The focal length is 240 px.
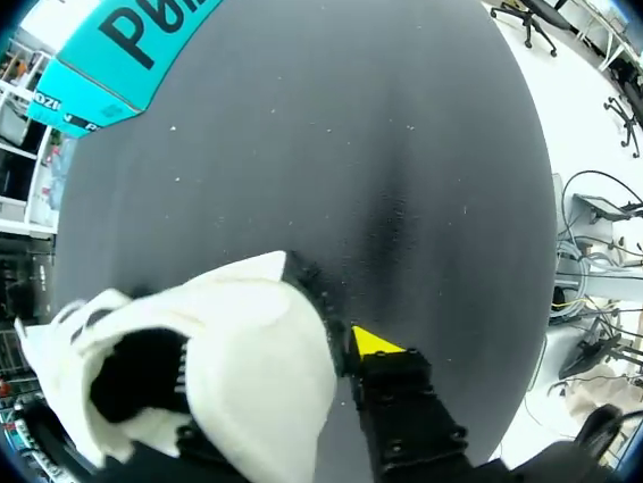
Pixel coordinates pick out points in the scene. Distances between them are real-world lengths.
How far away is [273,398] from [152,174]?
22.3cm

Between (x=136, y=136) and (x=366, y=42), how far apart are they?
0.870 ft

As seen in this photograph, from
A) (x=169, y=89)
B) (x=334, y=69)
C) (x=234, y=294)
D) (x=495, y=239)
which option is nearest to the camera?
(x=234, y=294)

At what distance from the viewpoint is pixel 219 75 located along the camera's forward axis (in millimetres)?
182

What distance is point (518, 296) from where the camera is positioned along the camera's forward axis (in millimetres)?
129

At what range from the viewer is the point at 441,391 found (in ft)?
0.433

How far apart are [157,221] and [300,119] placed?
0.151 m

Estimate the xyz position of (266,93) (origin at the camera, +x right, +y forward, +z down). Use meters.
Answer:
(-0.046, 0.170, -0.124)

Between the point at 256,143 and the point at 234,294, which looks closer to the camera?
the point at 234,294

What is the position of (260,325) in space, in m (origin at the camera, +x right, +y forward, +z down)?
(-0.021, 0.078, 0.029)

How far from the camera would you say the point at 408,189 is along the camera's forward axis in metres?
0.148

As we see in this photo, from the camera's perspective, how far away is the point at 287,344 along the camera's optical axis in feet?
0.267

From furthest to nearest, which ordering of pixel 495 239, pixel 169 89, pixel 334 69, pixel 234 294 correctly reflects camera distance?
pixel 169 89 → pixel 334 69 → pixel 495 239 → pixel 234 294

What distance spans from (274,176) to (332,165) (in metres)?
0.041

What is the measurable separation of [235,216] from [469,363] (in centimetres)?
20.1

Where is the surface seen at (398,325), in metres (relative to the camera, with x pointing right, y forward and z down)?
(0.049, 0.142, 0.054)

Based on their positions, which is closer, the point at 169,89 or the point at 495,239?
the point at 495,239

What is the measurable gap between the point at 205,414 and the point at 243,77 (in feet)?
0.794

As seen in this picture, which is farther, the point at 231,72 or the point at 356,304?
the point at 231,72

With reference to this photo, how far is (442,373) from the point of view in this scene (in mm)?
134

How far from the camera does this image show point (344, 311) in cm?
14.8

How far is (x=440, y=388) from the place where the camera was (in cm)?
13.3

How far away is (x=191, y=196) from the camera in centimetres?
17.3
